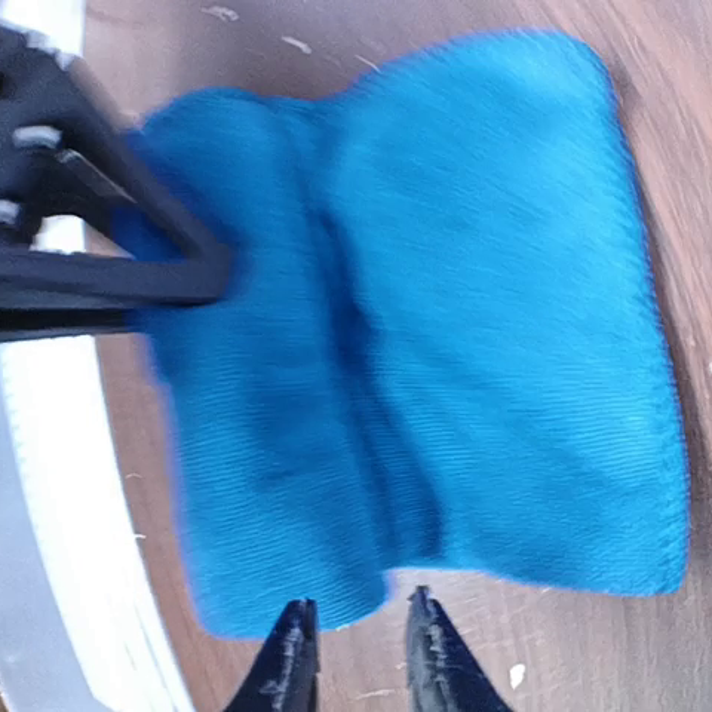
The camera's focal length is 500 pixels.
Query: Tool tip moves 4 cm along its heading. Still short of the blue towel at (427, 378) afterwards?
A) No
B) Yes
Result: B
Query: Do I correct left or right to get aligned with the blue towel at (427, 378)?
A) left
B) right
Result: B
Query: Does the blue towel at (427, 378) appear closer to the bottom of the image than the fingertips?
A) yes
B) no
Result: B
